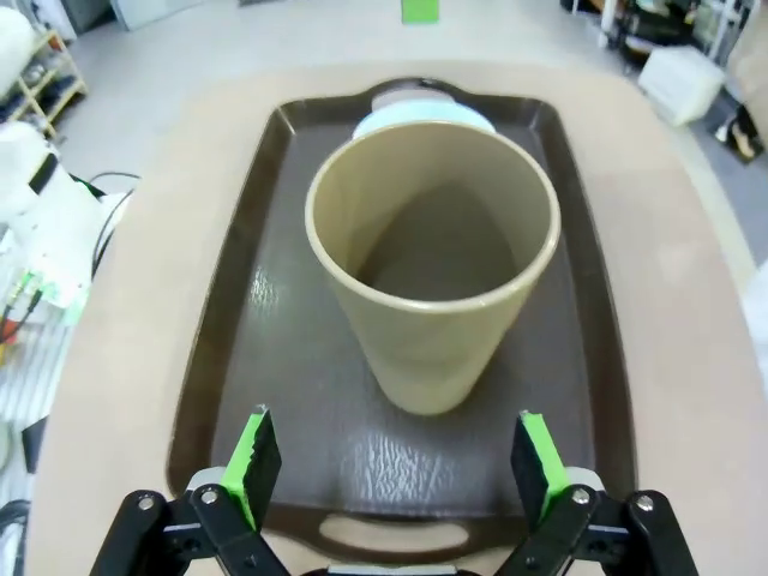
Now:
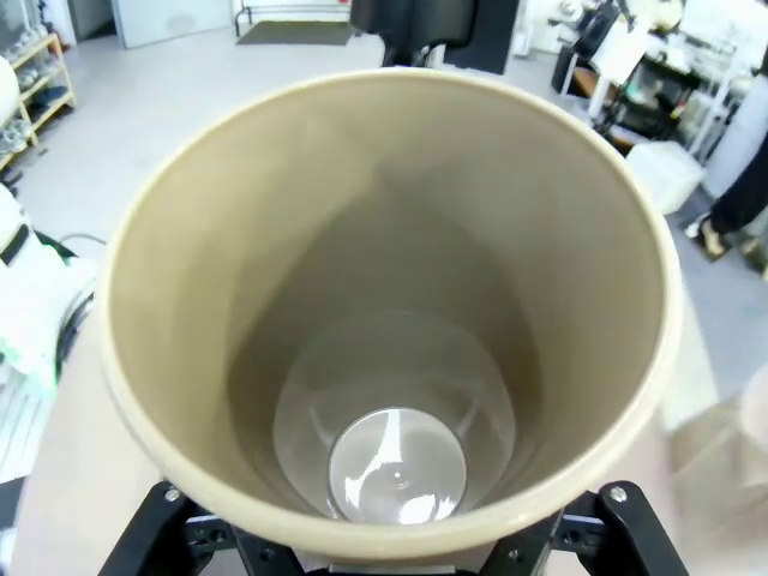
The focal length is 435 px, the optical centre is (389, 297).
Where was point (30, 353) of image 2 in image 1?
[68, 286]
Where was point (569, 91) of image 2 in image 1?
[579, 8]
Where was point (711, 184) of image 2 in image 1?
[733, 87]
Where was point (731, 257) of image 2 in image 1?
[763, 159]
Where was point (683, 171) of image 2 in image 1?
[704, 75]
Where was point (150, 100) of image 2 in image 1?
[161, 71]
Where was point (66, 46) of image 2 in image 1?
[67, 40]
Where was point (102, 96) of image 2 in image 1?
[112, 78]
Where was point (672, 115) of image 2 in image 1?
[686, 21]
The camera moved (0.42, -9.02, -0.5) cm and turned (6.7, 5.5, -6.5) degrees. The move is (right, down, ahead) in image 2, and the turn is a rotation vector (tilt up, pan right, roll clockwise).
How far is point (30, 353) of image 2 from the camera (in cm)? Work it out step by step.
In image 1: (68, 286)
Lens distortion: too large to triangulate
Depth: about 44.7 cm
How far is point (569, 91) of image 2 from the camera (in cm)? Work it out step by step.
In image 1: (579, 8)
Lens distortion: too large to triangulate
Depth: about 267.5 cm
